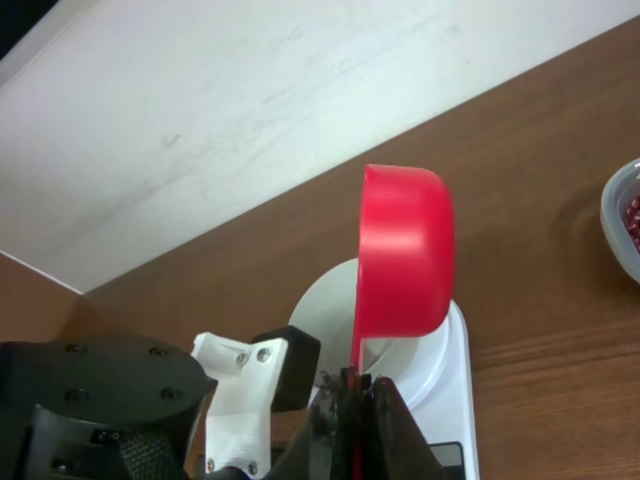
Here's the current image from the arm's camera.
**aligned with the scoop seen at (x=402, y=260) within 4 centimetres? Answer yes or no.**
Yes.

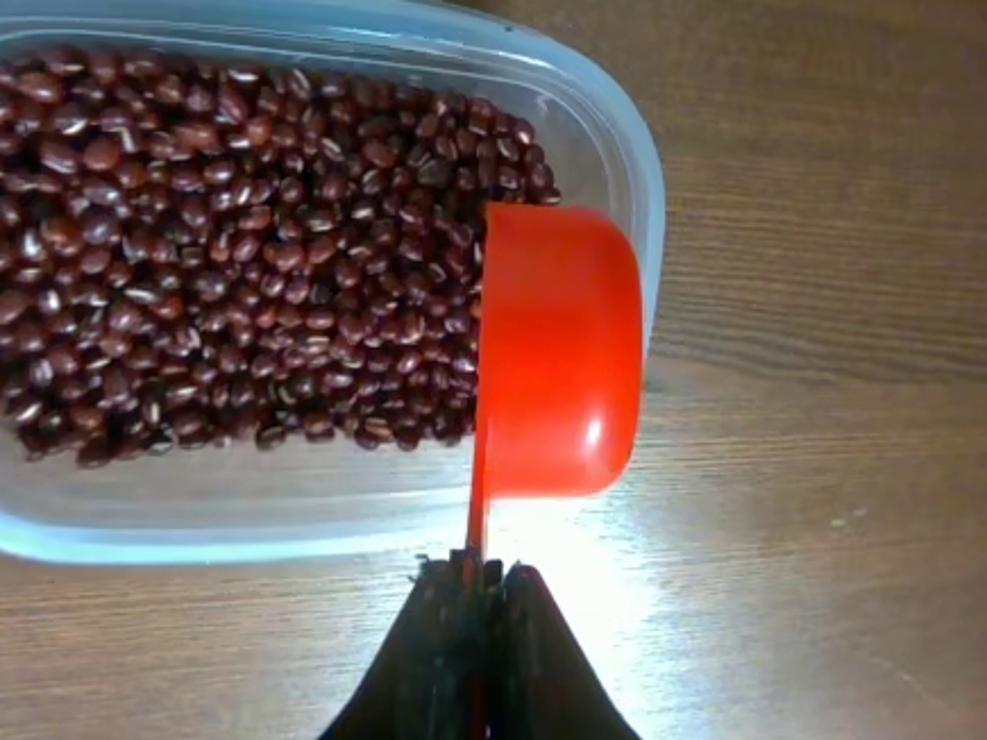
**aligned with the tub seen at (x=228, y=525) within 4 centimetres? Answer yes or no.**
No.

